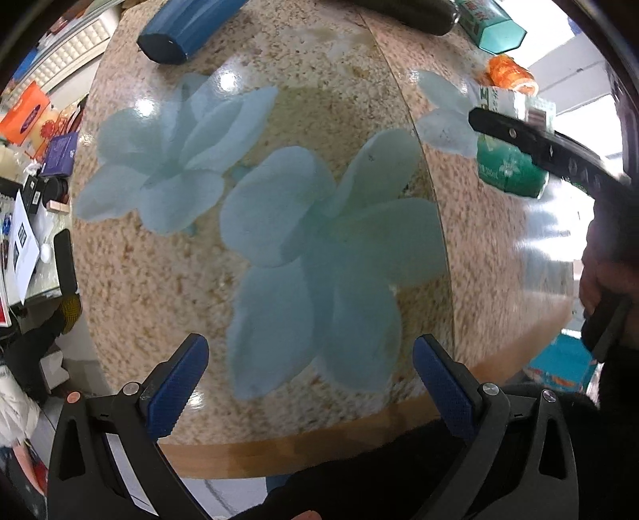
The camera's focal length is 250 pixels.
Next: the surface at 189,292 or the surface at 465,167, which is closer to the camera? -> The surface at 189,292.
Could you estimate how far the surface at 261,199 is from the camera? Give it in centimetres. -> 16.7 cm.
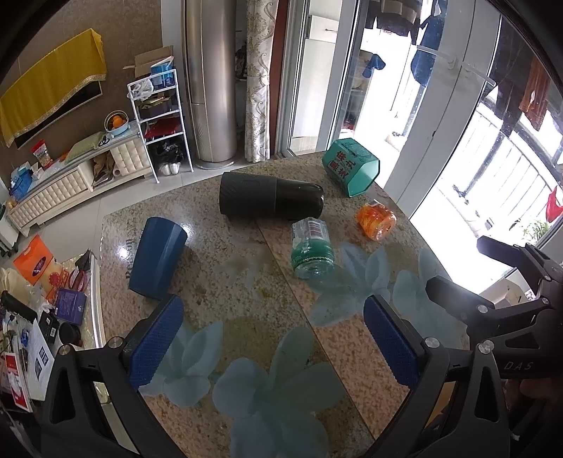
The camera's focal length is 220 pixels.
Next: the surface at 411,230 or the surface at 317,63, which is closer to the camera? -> The surface at 411,230.
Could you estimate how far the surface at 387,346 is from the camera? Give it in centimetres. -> 8.2 cm.
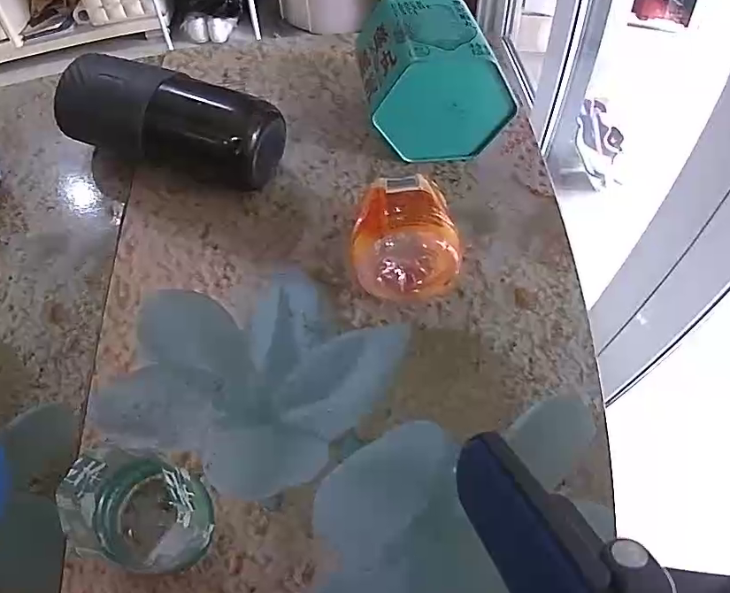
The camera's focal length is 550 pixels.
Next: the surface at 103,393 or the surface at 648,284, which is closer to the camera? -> The surface at 103,393.
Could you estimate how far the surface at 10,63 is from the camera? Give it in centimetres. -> 169.1 cm.
